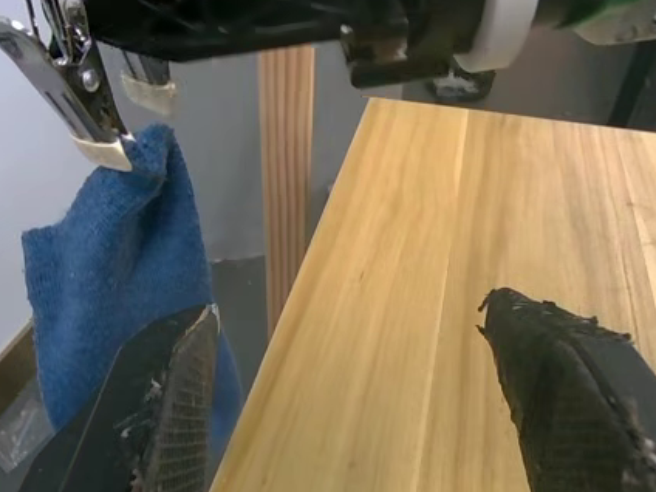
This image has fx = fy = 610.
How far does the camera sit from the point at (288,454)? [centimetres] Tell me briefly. 29.5 centimetres.
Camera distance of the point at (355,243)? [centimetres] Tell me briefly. Around 42.6 centimetres.
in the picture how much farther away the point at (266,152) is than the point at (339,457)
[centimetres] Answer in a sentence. That's about 23.6 centimetres.
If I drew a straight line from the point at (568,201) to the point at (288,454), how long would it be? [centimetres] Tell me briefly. About 30.1 centimetres, straight-line.
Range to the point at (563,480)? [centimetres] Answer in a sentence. I'd say 7.5 centimetres.
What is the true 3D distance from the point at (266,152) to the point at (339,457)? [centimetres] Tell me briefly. Around 30.5 centimetres.
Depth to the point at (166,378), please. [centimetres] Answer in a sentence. Its depth is about 7.0 centimetres.
